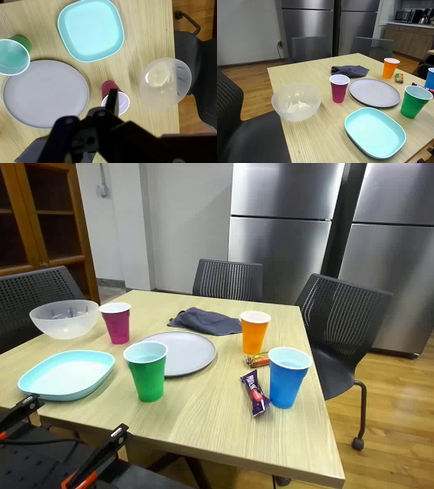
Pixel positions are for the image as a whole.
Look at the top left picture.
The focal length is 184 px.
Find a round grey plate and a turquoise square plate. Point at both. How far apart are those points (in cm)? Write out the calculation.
Round grey plate: pixel (46, 96), depth ~ 63.4 cm
Turquoise square plate: pixel (91, 30), depth ~ 58.9 cm
Offset across the image ~ 27.2 cm
Depth offset = 63.4 - 58.9 = 4.5 cm
Straight-line distance = sqrt(offset across the image**2 + depth offset**2) = sqrt(27.2**2 + 4.5**2) = 27.6 cm
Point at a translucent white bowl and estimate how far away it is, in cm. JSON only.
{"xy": [158, 96], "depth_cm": 75.7}
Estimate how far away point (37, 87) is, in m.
0.612
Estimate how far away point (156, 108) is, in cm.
75.0
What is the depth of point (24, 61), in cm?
50.4
